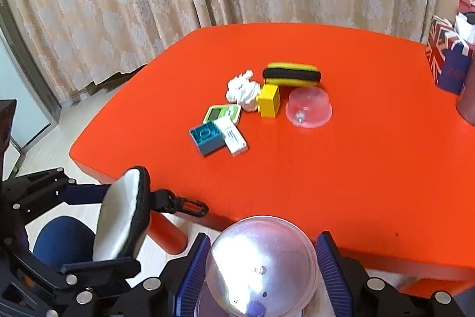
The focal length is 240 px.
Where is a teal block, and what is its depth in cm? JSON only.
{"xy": [208, 136], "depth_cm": 27.0}
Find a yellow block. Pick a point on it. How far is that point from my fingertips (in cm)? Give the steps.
Where the fingertips would meet: at (264, 245), depth ≈ 12.9 cm
Yellow block: at (270, 99), depth ≈ 28.1 cm
Ahead = object depth - fingertip depth = 28.1 - 12.9 = 15.2 cm
Right of the fingertips ≈ 0.9 cm
Down from the fingertips ≈ -13.3 cm
Straight-line distance = √(ahead² + right² + down²) = √(15.2² + 0.9² + (-13.3)²) = 20.2 cm
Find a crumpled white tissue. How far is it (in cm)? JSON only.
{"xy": [241, 89], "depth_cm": 30.6}
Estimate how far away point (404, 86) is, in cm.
31.9
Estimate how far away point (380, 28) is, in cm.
100.8
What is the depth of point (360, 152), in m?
0.25
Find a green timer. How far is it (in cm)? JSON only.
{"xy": [221, 113], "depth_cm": 31.2}
